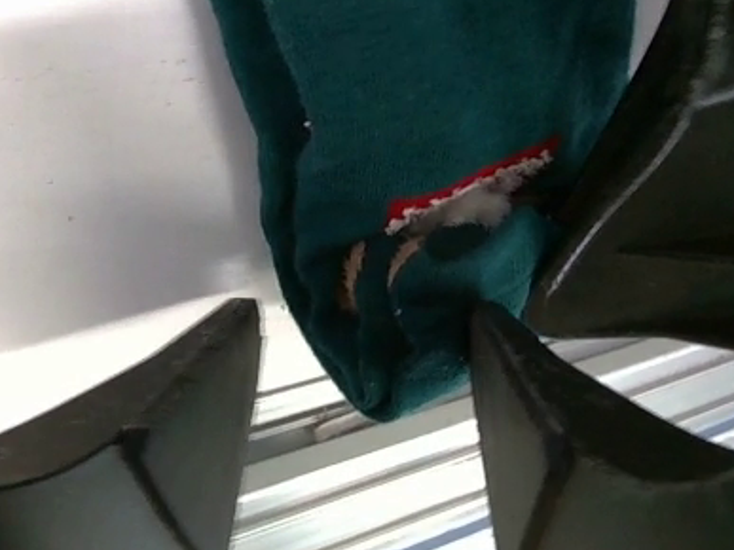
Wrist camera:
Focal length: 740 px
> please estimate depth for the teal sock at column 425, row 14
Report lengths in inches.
4.9 inches.
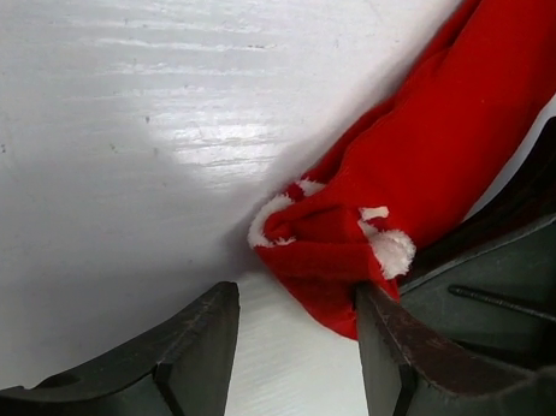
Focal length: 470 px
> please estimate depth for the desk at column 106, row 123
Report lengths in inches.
4.4 inches.
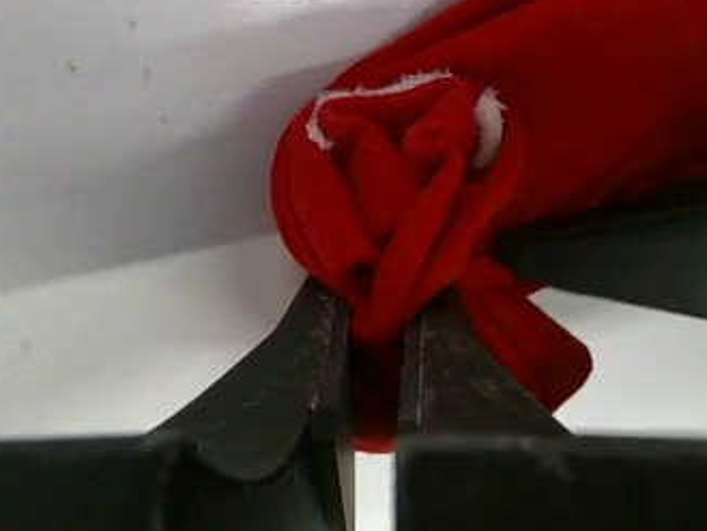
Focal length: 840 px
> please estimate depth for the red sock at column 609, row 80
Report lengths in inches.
5.7 inches.
